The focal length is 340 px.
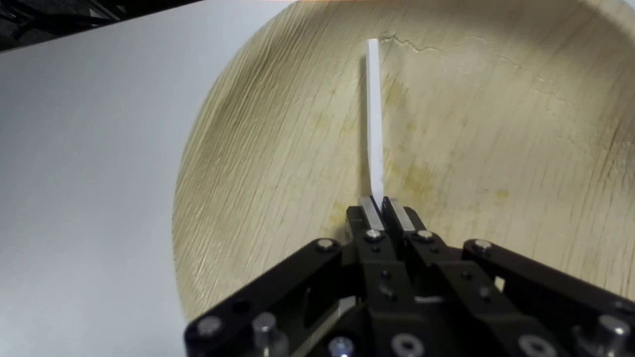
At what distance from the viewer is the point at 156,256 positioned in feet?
0.599

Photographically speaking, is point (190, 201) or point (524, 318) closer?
point (524, 318)

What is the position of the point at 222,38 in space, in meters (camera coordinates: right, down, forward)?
(-0.048, -0.074, 0.179)

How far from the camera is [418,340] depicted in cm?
7.0

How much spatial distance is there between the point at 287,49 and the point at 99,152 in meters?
0.115

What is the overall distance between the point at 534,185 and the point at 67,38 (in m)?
0.258

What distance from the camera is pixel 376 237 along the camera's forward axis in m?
0.120

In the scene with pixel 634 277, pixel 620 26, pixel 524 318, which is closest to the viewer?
pixel 524 318

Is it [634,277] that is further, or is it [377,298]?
[634,277]

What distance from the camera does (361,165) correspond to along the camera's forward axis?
7.00 inches

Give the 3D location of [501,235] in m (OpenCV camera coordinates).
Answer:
(0.098, 0.030, 0.176)

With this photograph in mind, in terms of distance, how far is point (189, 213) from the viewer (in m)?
0.169

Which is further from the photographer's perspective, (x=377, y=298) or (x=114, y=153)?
(x=114, y=153)

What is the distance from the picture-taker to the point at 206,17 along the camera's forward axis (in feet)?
0.588

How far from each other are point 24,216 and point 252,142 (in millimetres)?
132

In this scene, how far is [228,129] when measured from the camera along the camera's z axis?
0.168 meters

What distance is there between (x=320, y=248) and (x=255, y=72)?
9.3 centimetres

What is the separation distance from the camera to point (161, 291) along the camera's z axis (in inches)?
7.20

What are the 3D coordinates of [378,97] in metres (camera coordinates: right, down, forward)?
(0.033, -0.041, 0.170)

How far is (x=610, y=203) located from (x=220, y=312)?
19.5cm

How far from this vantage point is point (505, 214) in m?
0.176

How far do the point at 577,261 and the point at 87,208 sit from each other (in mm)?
258

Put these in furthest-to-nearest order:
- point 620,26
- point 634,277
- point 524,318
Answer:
point 634,277, point 620,26, point 524,318
